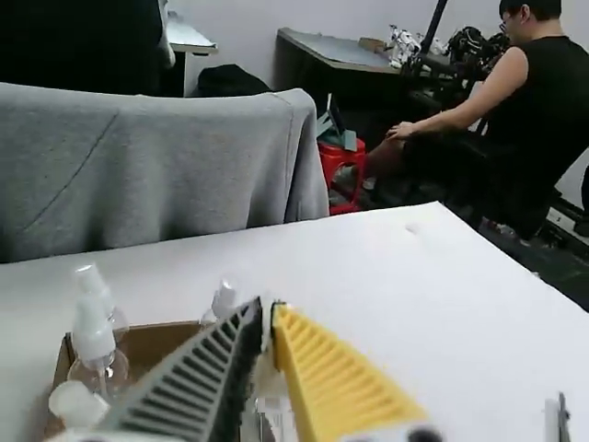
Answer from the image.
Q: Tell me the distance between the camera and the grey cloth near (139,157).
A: 48.8 cm
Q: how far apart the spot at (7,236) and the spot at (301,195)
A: 36.8 cm
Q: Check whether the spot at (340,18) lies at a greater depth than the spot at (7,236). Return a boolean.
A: true
